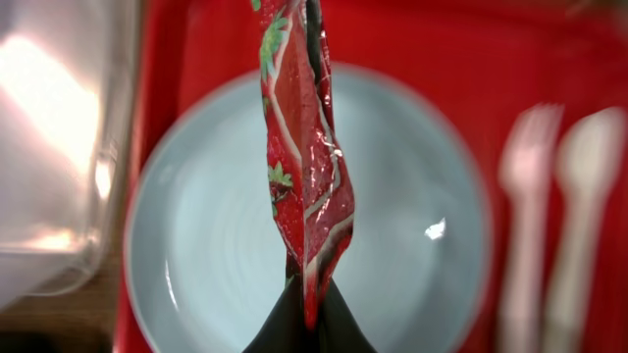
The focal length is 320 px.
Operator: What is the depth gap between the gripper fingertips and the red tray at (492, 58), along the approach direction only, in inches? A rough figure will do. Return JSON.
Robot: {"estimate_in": 4}
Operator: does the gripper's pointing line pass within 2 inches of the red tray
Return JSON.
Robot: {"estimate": false}
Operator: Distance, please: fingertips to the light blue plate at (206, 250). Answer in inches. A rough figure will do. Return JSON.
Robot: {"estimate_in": 3}
